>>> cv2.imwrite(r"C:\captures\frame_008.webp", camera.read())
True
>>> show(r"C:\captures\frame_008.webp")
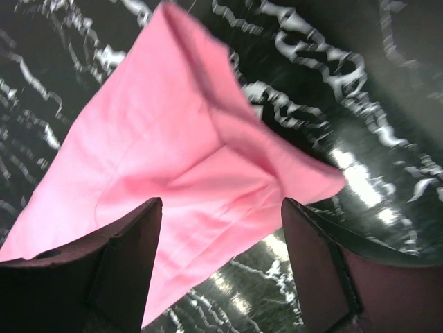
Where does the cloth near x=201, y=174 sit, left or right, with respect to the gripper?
left
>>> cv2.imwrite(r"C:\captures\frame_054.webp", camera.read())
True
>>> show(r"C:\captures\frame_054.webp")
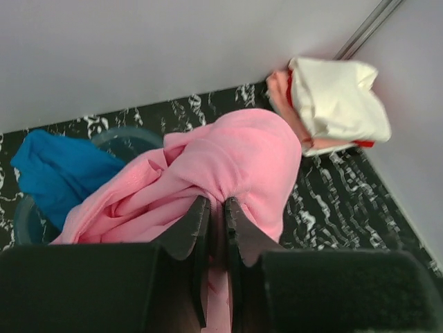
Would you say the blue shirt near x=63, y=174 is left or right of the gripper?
left
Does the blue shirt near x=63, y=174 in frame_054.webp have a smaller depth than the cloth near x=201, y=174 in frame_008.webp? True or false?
False.
